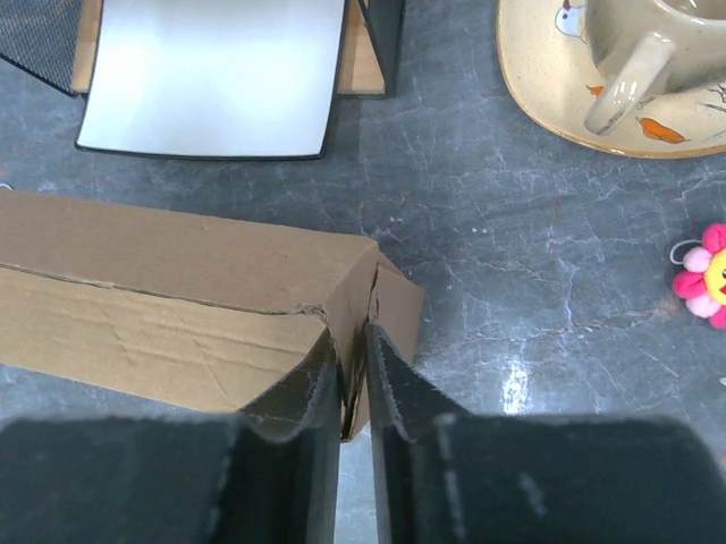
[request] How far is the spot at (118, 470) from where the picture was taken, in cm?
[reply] 3.2 centimetres.
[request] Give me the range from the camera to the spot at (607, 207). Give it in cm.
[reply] 30.1 centimetres.
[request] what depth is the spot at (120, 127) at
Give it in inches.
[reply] 14.0 inches.
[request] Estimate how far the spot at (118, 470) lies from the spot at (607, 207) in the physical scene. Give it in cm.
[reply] 33.2 centimetres.
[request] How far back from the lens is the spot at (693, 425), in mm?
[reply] 282 millimetres.
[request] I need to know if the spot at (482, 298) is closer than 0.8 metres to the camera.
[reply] Yes.
